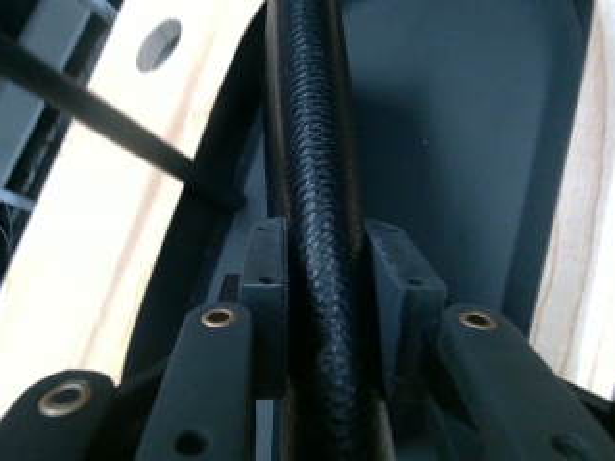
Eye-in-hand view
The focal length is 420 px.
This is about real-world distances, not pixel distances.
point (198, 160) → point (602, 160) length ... 16.6 cm
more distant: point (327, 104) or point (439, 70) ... point (439, 70)
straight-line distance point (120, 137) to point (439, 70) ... 14.1 cm
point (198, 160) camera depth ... 20.4 cm
